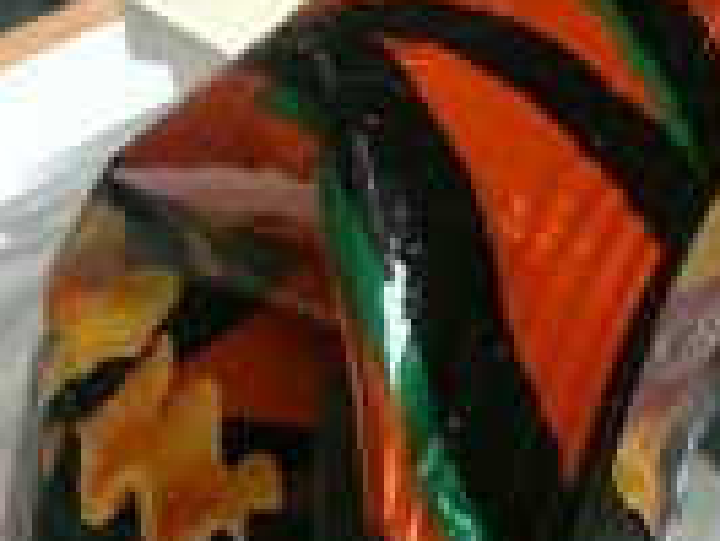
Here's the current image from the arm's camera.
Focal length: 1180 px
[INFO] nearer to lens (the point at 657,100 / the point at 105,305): the point at 657,100
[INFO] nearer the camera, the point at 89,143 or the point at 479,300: the point at 479,300
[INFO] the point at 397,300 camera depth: 3.2 in
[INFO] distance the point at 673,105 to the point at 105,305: 2.5 in
